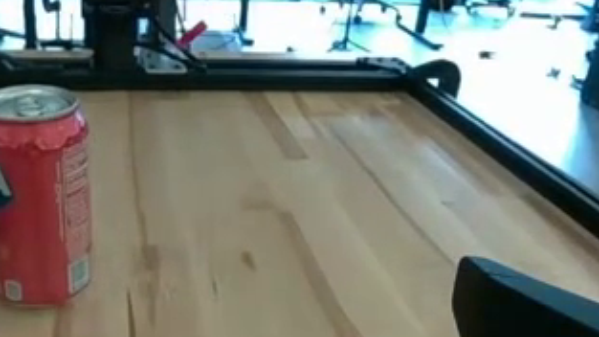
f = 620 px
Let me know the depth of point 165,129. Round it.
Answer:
Around 0.64 m.
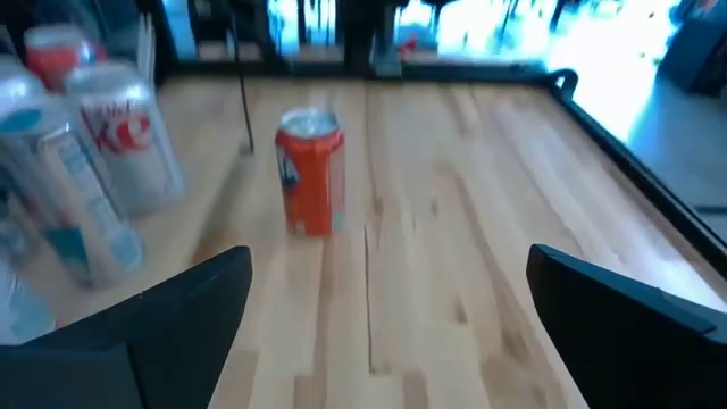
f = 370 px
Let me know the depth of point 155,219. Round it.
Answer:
Around 0.46 m.
